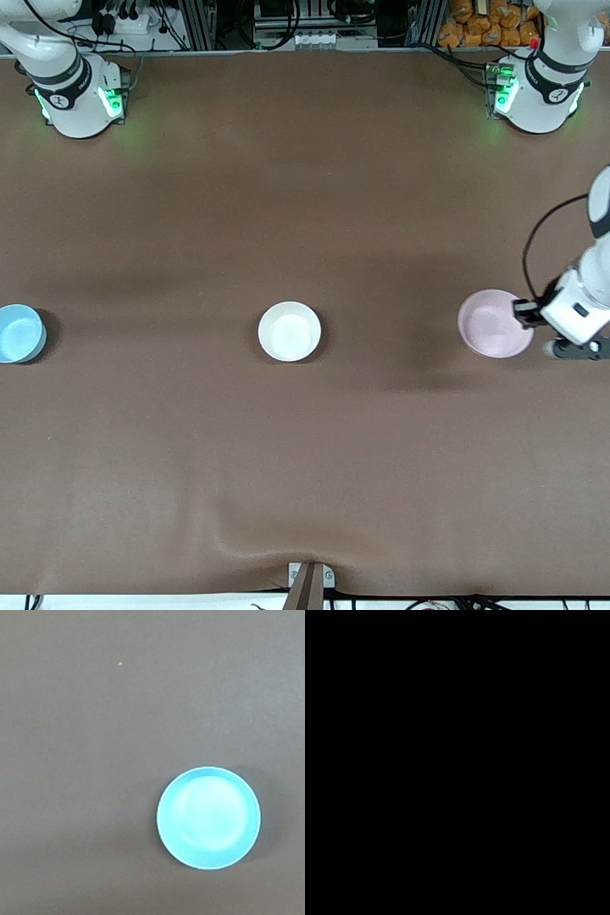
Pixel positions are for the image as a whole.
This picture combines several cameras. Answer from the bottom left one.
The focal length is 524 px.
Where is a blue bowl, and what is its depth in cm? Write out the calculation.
Position in the image: (208, 817)
Opposite edges: (155, 818), (261, 818)
Apparent size = 261 - 155 = 106 px
Real size ≈ 12.6 cm
Distance from the camera = focal length * real size / apparent size = 524 * 12.6 / 106 = 62.3 cm
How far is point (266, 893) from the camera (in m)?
0.656
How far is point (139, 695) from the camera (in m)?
0.641
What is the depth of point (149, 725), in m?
0.643
